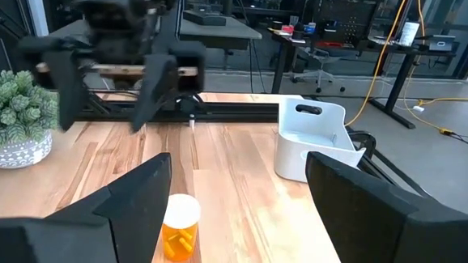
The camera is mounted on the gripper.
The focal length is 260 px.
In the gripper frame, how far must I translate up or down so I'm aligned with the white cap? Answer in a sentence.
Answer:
The gripper's vertical error to the white cap, expressed in its own frame, is 14.3 cm down.
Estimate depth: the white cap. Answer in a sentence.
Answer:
By my estimate, the white cap is 29.3 cm from the camera.
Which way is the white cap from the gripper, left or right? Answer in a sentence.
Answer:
The lateral correction needed for the white cap is to the left.
